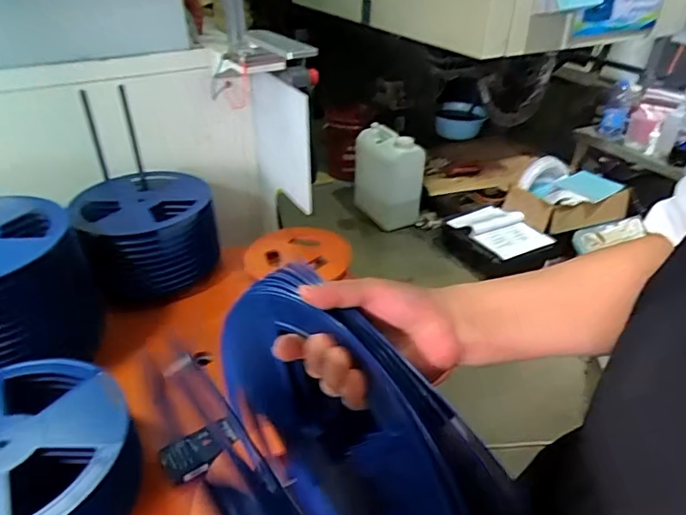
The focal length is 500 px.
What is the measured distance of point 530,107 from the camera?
6.984ft

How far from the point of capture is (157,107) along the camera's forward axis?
4.056 ft

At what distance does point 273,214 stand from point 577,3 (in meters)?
1.249

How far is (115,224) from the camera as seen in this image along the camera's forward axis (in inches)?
40.87

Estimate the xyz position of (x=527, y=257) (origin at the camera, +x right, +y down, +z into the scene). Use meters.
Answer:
(0.690, -0.002, 1.875)

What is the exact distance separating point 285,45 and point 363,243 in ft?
3.665

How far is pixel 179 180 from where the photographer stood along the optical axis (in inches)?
47.34

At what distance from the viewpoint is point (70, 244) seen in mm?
977

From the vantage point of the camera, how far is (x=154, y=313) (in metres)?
1.109

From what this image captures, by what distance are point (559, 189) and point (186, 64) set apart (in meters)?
1.503

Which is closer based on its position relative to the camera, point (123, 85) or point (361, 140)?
point (123, 85)

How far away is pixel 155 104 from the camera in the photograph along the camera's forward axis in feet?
4.042

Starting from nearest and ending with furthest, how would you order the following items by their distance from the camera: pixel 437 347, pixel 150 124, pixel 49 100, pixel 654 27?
pixel 437 347
pixel 49 100
pixel 150 124
pixel 654 27

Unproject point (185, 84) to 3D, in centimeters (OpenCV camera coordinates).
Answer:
(-37.9, -41.6, 121.1)

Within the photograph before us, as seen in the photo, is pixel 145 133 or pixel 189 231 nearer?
pixel 189 231

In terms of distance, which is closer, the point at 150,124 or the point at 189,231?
the point at 189,231

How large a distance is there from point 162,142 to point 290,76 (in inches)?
15.41

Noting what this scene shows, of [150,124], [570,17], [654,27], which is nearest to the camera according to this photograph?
[150,124]

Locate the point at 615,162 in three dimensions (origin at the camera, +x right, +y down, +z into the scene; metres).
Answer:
(1.352, -0.470, 2.495)

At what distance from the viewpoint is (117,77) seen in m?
1.147

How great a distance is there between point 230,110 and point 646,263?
1.117 m

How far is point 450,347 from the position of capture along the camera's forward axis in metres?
0.357

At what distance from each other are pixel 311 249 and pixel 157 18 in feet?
2.315
